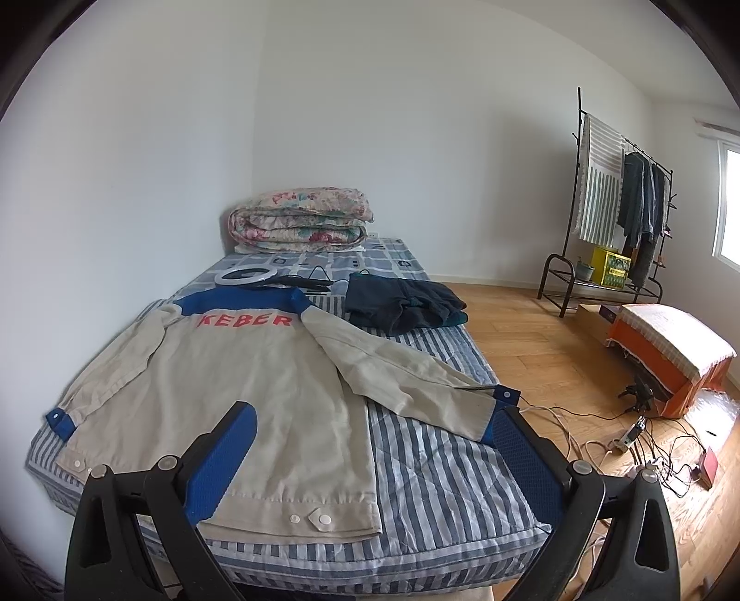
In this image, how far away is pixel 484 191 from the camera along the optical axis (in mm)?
1769

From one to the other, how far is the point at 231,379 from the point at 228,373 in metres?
0.020

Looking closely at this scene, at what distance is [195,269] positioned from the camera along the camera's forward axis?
1.119 metres

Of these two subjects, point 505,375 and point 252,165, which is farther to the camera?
point 252,165

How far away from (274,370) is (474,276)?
6.128ft

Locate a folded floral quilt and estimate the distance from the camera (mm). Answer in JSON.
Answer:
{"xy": [301, 220], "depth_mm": 1349}

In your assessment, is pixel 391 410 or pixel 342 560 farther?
pixel 391 410

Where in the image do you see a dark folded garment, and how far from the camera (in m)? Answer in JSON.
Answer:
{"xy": [403, 305], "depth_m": 0.721}

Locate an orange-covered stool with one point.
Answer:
[671, 352]

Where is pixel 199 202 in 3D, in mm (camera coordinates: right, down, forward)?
(-802, -543, 1068)

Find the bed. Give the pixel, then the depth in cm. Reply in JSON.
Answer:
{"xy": [440, 463], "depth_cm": 36.0}

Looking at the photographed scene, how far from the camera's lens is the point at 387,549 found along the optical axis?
24.7 centimetres

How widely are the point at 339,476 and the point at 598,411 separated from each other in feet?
3.547

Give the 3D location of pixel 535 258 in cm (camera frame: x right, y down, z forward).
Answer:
(130.4, -49.0, 198.7)

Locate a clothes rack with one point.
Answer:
[620,204]

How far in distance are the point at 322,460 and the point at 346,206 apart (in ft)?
3.943

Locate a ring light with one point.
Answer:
[245, 276]

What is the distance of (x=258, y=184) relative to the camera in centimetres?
166.4

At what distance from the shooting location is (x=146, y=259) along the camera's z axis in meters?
0.757

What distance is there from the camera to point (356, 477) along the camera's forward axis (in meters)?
0.333

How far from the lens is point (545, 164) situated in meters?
1.639

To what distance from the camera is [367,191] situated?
1.752m

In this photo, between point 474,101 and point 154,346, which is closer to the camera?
point 154,346
